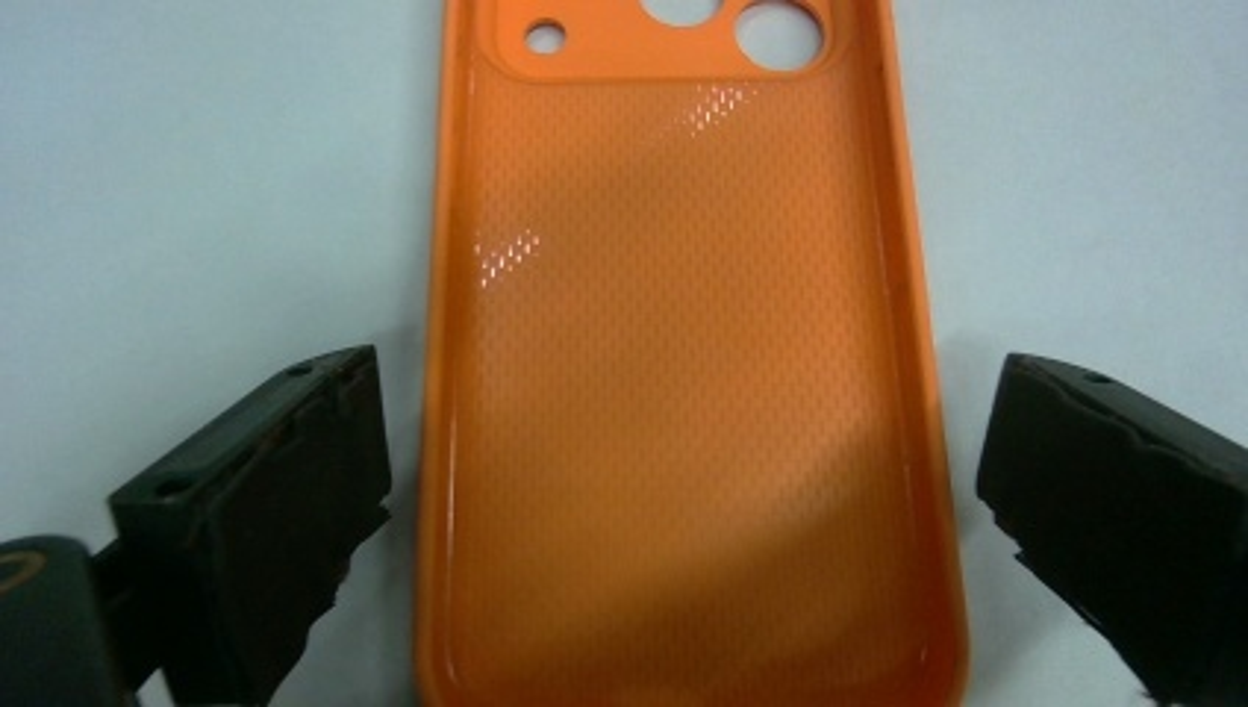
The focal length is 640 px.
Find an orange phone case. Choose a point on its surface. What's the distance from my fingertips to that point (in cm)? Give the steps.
Where the fingertips would meet: at (678, 397), depth ≈ 11.4 cm
Orange phone case: at (684, 366), depth ≈ 10.3 cm
Ahead = object depth - fingertip depth = 10.3 - 11.4 = -1.1 cm
Right of the fingertips ≈ 0.0 cm
Down from the fingertips ≈ -0.6 cm
Total distance = √(ahead² + right² + down²) = √((-1.1)² + 0.0² + (-0.6)²) = 1.3 cm
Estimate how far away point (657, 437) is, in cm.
10.0
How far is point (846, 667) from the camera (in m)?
0.093
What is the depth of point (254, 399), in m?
0.075
